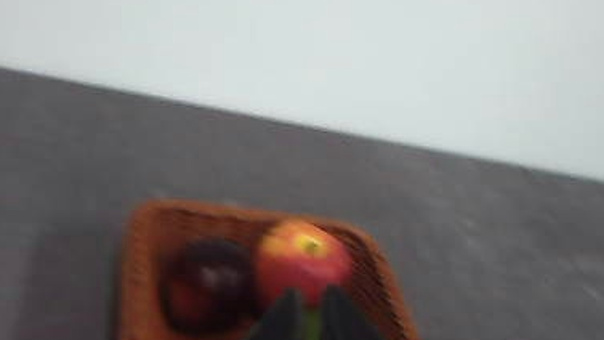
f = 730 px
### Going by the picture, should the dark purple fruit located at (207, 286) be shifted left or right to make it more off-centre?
Left.

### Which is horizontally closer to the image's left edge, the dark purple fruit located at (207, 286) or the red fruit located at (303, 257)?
The dark purple fruit.

